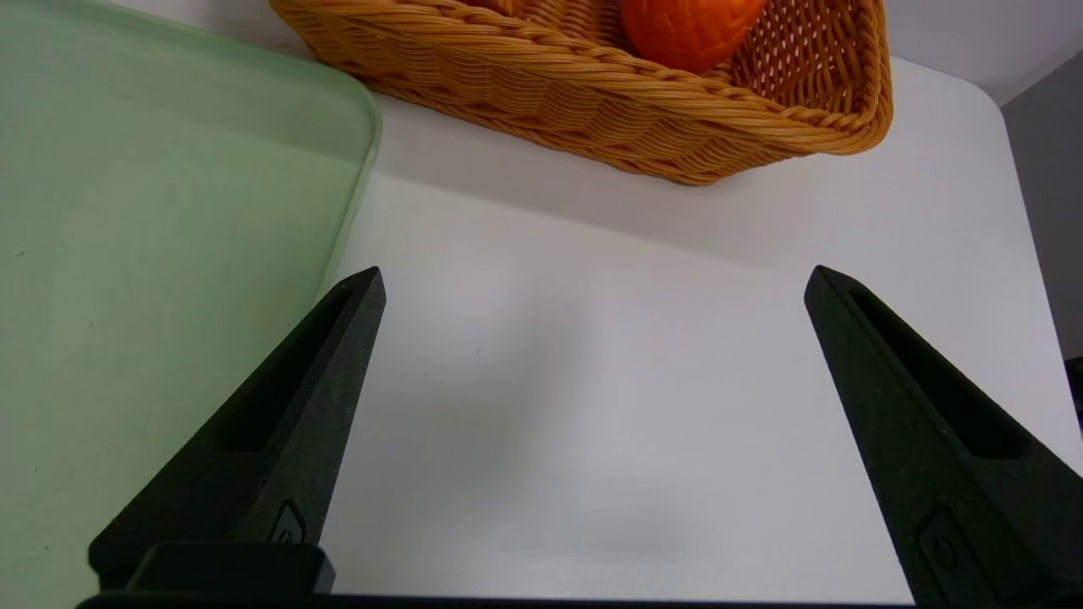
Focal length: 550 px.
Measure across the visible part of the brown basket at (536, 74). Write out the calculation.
Actual size ≈ 23.5 cm
Edges: (382, 92), (890, 92)
Size in the image = 890 - 382 = 508 px
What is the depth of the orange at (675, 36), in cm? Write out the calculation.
Actual size ≈ 5.9 cm
Edges: (629, 36), (744, 36)
Size in the image = 744 - 629 = 115 px
Distance = focal length · actual size / size in the image = 550 · 5.9 / 115 = 28.2 cm
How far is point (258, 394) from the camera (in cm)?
8.1
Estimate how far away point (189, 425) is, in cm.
20.3
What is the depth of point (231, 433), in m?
0.076
